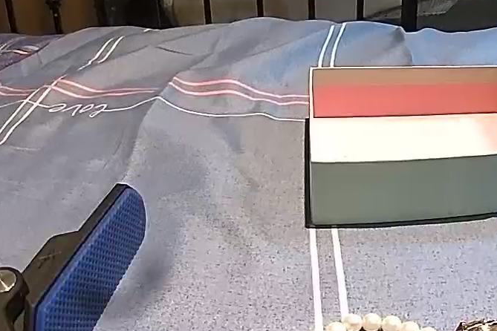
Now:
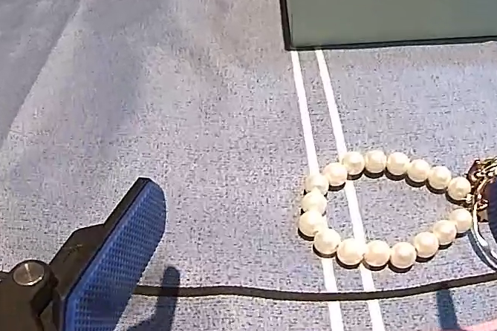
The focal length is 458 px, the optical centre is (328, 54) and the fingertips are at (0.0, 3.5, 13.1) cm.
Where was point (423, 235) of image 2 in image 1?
out of view
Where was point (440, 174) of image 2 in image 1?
out of view
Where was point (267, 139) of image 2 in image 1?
[282, 300]
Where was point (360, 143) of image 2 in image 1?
[361, 307]
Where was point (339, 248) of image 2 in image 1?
out of view
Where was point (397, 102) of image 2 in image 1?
[399, 273]
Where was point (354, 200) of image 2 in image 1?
out of view
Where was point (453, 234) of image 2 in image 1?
out of view
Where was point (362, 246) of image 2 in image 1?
out of view
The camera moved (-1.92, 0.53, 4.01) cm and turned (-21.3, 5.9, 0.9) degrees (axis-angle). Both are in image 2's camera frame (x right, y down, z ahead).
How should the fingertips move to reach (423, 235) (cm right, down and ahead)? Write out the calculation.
Match in image 1: out of view, so can't triangulate
Depth by eye ~ 15.5 cm
Right of the camera ~ 3.5 cm
Down from the camera ~ 6.6 cm
Offset = (right, down, depth) - fingertips = (3.5, 6.6, 15.5) - (0.0, 3.5, 13.1) = (3.5, 3.1, 2.4) cm
Between the fingers? no
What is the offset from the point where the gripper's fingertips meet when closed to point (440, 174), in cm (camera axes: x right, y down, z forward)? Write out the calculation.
Match in image 1: out of view, so can't triangulate
Depth by eye ~ 17.9 cm
Right of the camera ~ 4.6 cm
Down from the camera ~ 4.9 cm
Offset = (right, down, depth) - fingertips = (4.6, 4.9, 17.9) - (0.0, 3.5, 13.1) = (4.6, 1.4, 4.8) cm
Between the fingers? no
